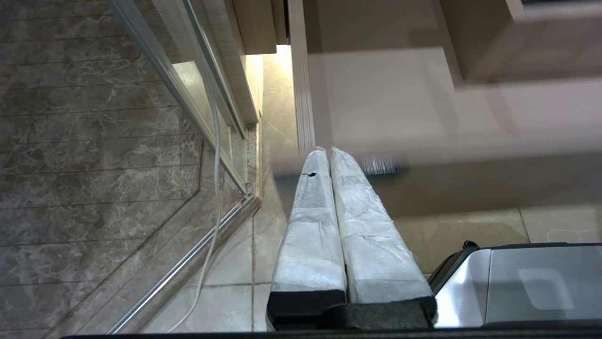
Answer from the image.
* **the point at (369, 67) depth (from camera):** 47.4 cm
* **the point at (458, 261)/the point at (516, 120) farther from lens:** the point at (516, 120)
* **camera depth of the point at (450, 131):** 43.2 cm
